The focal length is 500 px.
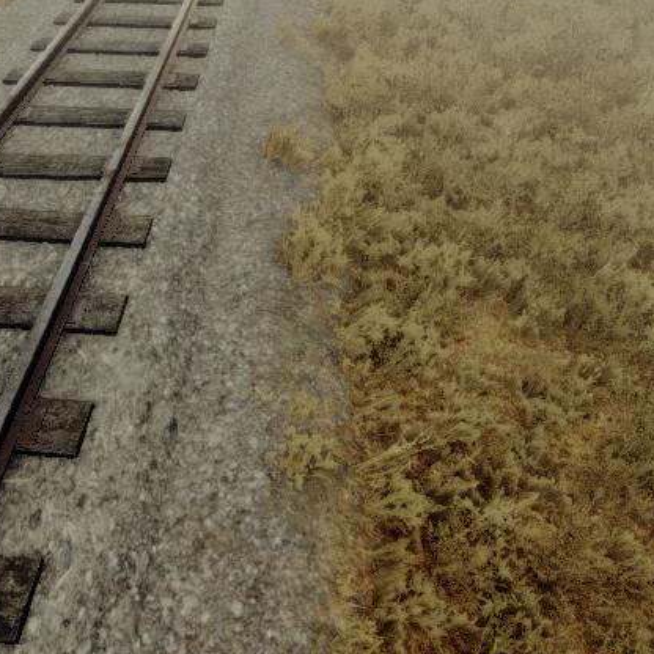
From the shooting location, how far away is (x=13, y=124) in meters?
5.32

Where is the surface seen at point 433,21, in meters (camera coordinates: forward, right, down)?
(9.09, 1.81, -5.40)

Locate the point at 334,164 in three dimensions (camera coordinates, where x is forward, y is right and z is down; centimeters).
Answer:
(574, 5, -185)

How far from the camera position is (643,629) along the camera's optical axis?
327 cm

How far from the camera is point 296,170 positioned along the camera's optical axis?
5.56m

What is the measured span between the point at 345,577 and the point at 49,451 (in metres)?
1.99

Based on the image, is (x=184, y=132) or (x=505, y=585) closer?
(x=505, y=585)

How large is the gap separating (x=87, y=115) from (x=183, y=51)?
2.03 meters

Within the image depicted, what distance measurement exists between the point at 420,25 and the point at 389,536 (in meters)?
9.02

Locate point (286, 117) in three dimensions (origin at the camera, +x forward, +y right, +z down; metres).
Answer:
(6.23, -0.53, -2.64)

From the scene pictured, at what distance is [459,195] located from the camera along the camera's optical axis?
6165 mm

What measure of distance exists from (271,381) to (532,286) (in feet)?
8.76

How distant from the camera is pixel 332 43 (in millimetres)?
8430

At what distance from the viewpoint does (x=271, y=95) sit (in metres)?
6.55

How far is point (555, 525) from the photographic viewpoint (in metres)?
3.93

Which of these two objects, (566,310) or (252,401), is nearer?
(252,401)

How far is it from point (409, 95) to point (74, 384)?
21.1ft

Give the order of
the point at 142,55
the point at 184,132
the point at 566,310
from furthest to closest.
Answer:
the point at 142,55, the point at 184,132, the point at 566,310

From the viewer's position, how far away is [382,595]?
10.5ft

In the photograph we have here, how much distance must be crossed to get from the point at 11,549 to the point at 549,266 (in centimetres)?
498

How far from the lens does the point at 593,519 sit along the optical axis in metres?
3.85

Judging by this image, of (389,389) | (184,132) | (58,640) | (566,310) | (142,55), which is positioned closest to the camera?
(58,640)

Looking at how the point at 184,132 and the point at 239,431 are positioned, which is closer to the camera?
the point at 239,431
